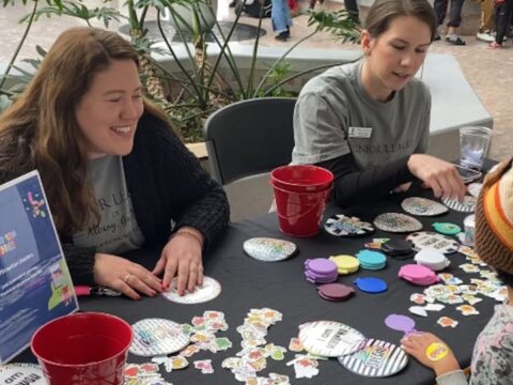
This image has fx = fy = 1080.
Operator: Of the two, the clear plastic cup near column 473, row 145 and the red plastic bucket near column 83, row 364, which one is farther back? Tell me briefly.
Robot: I think the clear plastic cup.
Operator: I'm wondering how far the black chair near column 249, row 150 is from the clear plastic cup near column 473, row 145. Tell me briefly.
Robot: They're about 0.62 metres apart.
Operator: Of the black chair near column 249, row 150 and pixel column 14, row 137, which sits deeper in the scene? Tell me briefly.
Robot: The black chair near column 249, row 150 is more distant.
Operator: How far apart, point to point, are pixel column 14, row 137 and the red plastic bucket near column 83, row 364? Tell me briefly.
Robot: Estimated: 0.64 metres.
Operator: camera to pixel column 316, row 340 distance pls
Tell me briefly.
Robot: The depth is 1.85 metres.
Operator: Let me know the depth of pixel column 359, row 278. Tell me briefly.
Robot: Maybe 2.06 metres.
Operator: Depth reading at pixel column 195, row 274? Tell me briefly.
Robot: Close to 2.04 metres.
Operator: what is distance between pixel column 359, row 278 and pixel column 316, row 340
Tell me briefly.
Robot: Around 0.25 metres.
